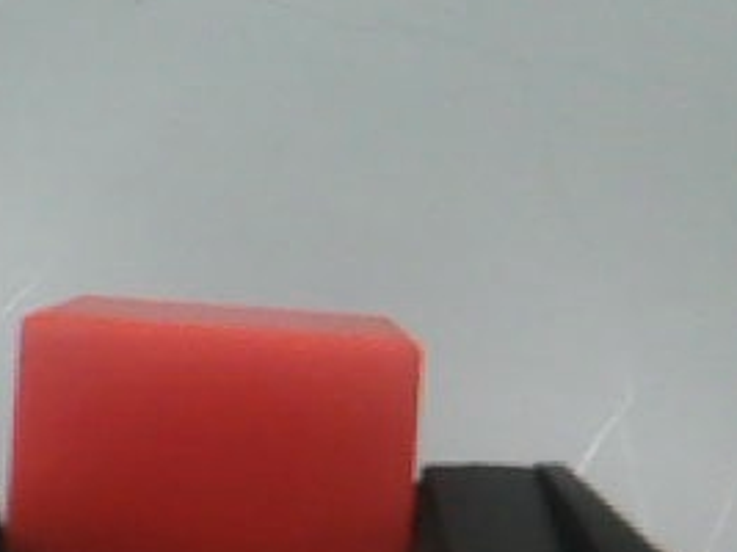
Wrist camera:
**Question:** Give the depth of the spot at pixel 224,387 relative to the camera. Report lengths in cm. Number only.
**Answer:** 10.6

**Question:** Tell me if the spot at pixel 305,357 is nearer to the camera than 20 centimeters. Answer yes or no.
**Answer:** yes

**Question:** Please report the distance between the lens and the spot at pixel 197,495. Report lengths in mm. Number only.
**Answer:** 107

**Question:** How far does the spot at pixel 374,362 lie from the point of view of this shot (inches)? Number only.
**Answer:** 4.2

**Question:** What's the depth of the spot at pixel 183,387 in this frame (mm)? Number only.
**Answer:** 106

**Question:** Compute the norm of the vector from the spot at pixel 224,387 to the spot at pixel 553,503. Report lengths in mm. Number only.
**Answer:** 27

